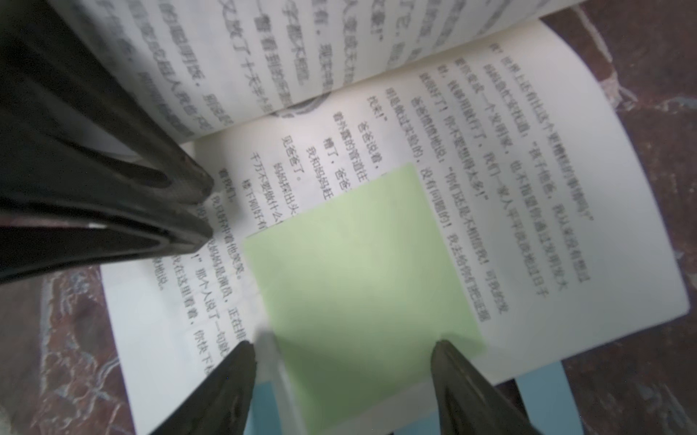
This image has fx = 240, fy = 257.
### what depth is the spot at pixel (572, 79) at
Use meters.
It's about 0.106 meters away.

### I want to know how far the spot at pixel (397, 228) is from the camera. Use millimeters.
106 millimeters, roughly.

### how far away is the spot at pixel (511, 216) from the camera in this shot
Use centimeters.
10.3 centimeters or so.

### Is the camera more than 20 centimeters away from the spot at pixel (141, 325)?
No.

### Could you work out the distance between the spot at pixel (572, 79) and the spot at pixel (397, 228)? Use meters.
The distance is about 0.097 meters.

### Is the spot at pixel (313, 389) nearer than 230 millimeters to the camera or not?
Yes.

